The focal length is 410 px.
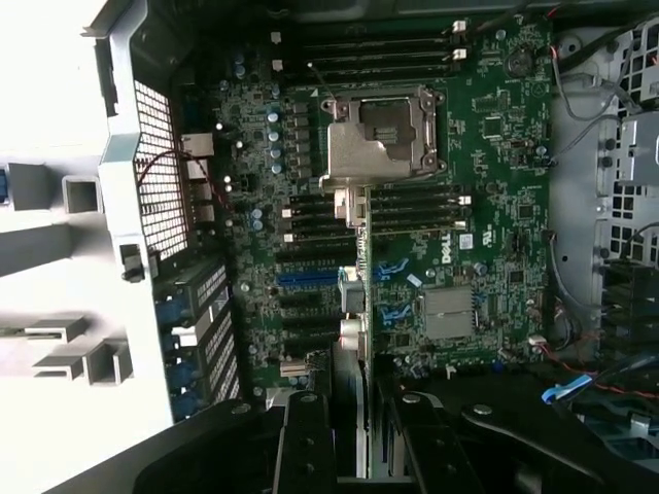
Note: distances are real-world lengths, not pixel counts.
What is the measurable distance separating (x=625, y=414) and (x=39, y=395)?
0.53m

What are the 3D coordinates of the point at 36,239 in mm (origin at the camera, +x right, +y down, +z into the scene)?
(-232, -10, 319)

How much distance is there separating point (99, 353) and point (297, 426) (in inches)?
13.15

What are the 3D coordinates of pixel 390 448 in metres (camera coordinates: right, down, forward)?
(0.016, 0.051, 0.104)

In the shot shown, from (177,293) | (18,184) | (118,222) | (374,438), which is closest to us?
(374,438)

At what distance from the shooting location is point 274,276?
357mm

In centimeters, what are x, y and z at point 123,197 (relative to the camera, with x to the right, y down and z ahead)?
(-10.0, -2.7, 19.6)

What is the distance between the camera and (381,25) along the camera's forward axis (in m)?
0.32

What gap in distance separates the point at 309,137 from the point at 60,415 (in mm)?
360

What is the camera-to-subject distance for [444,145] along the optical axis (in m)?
0.34

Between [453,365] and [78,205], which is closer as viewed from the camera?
[78,205]

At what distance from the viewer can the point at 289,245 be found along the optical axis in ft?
1.15

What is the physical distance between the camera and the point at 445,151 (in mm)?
342

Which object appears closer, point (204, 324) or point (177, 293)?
point (177, 293)

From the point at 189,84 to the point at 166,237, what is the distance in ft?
0.41

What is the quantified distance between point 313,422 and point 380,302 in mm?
276

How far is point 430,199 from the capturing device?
0.35 meters

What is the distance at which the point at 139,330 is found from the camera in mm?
208

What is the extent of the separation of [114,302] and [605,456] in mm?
386

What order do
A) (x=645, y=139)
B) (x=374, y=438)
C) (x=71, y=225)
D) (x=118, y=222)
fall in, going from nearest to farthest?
(x=374, y=438), (x=118, y=222), (x=645, y=139), (x=71, y=225)

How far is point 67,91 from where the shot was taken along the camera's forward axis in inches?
13.52

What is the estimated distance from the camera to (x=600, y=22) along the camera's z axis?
344mm

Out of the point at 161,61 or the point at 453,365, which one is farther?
the point at 453,365
